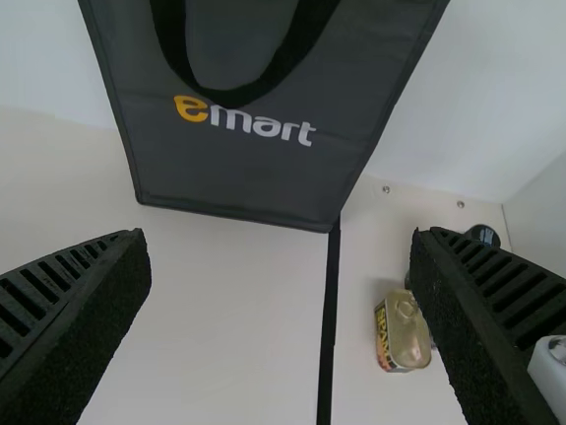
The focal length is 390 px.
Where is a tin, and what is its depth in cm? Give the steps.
Position in the image: (404, 331)
Edge pixels: (400, 289), (406, 371)
Size in pixels = sqrt((406 - 400)^2 + (371 - 289)^2) = 82 px
True size: about 10.4 cm
Distance = focal length * true size / size in pixels = 390 * 10.4 / 82 = 49.5 cm
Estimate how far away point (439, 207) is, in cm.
67.1
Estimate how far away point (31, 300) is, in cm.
8.0
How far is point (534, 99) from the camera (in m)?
0.512
